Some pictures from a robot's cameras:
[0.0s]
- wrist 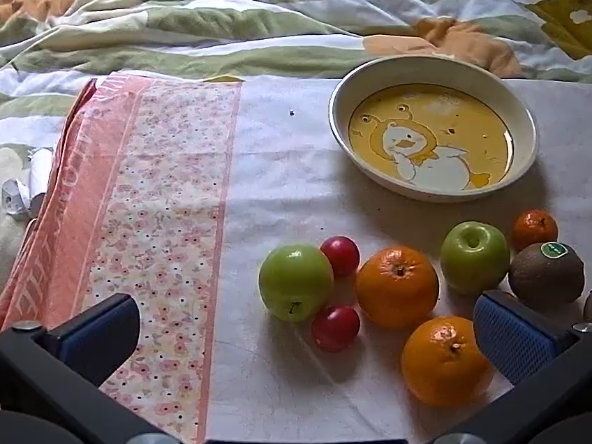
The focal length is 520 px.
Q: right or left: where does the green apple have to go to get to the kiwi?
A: right
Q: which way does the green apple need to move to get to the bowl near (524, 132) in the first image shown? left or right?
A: right
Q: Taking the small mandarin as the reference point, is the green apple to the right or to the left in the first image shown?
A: left
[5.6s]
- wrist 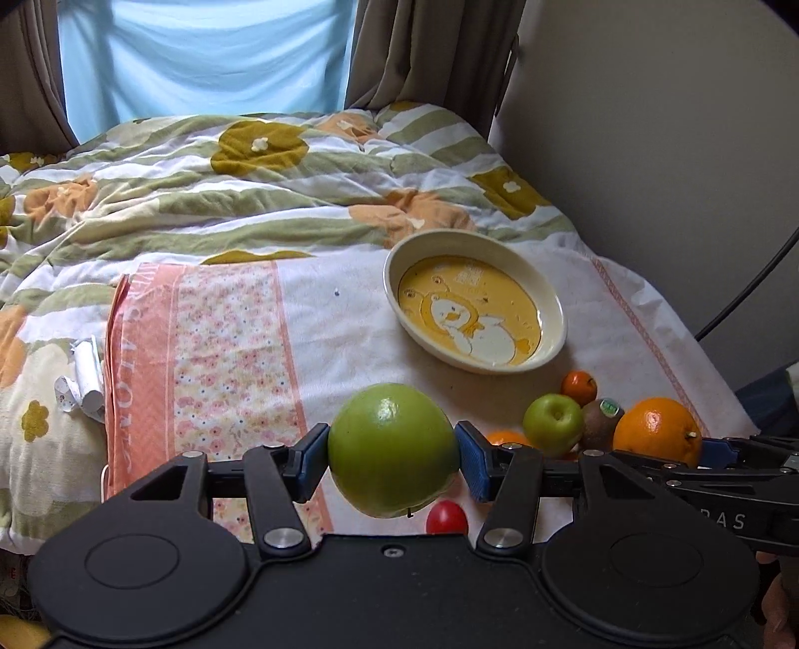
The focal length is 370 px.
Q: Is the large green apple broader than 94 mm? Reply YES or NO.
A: NO
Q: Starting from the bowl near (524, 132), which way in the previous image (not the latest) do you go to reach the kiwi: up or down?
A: down
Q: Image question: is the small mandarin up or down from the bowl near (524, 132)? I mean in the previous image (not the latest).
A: down
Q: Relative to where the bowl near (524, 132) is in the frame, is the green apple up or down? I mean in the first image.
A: down
